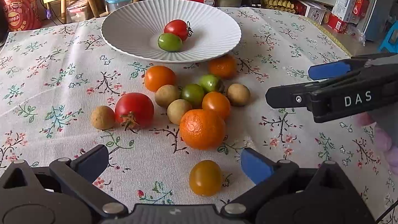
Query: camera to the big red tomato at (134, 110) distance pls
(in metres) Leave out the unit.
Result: 0.190
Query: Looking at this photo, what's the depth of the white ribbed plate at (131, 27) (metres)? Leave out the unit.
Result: 0.318
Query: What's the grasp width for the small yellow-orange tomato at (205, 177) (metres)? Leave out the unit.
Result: 0.029
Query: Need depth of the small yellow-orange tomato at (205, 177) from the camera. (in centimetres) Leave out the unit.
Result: 15.4
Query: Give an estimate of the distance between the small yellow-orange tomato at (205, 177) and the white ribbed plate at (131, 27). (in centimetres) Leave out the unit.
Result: 26.1
